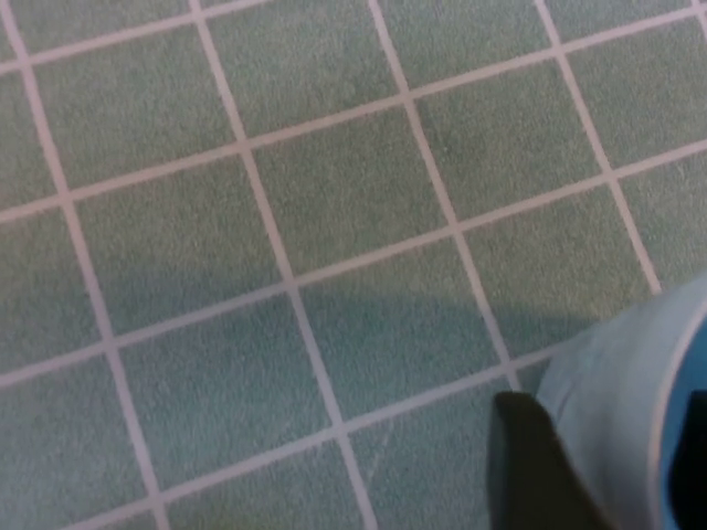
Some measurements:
Say which is nearer to the lens: point (635, 56) or point (67, 383).
=> point (67, 383)
What depth does the camera see point (152, 20) at?
=> ~7.9 inches
Point (307, 438) is how far from the camera?
=> ~7.1 inches
